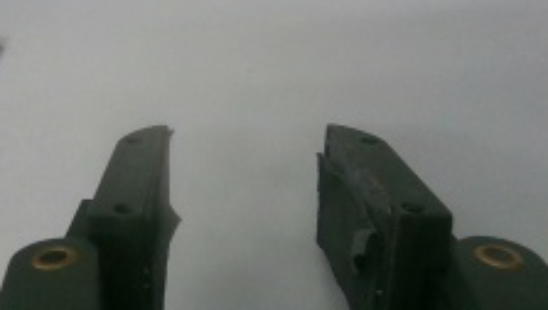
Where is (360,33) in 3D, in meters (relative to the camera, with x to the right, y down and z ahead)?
(0.022, -0.032, 0.142)

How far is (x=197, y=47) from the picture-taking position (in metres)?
0.156

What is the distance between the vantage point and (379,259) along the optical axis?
7.6 cm

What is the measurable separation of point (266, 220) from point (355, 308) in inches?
1.61

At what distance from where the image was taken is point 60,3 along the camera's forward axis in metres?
0.188

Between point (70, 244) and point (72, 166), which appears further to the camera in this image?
point (72, 166)

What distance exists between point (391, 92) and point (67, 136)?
0.093 metres

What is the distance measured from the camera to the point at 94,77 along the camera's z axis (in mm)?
163

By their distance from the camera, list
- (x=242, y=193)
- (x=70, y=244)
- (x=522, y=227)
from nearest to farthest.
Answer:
(x=70, y=244)
(x=522, y=227)
(x=242, y=193)

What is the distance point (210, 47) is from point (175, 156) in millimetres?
36

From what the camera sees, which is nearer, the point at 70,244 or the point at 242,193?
the point at 70,244

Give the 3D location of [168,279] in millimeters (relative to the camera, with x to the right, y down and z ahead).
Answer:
(-25, 29, 123)

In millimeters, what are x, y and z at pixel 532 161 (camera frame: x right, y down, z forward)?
(51, 1, 114)

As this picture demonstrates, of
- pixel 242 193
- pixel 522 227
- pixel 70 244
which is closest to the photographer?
pixel 70 244

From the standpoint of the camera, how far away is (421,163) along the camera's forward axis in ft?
0.395

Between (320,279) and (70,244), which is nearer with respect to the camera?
(70,244)

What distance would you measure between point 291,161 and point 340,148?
38mm

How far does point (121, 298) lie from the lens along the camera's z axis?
73mm

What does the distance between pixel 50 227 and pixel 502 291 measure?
0.110m

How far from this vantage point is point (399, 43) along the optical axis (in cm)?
13.7

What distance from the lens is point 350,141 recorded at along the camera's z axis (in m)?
0.092

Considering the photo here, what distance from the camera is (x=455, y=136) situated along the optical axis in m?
0.121

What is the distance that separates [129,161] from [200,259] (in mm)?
44
